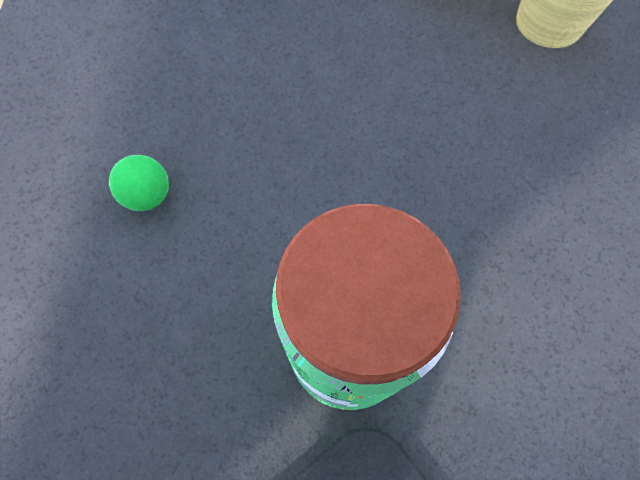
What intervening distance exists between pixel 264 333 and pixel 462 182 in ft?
0.61

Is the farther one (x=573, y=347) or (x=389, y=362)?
(x=573, y=347)

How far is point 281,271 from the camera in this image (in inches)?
7.15

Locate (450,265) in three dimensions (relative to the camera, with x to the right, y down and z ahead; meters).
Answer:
(0.051, 0.010, 0.182)

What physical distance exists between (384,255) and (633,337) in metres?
0.23

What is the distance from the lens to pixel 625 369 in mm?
303

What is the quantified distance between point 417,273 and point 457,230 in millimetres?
174

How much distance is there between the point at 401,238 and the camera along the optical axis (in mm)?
186

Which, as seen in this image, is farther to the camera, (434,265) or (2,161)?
(2,161)

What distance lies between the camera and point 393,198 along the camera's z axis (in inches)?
13.84

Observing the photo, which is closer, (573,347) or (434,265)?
(434,265)

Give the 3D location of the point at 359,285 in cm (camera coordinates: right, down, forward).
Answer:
(1.5, 1.7, 17.9)

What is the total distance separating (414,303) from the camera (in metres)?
0.18

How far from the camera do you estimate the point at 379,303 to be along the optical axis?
176 millimetres

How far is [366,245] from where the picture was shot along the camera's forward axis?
0.608 feet

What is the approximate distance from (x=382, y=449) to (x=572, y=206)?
0.734ft

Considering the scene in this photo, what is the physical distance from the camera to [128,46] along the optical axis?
0.41m
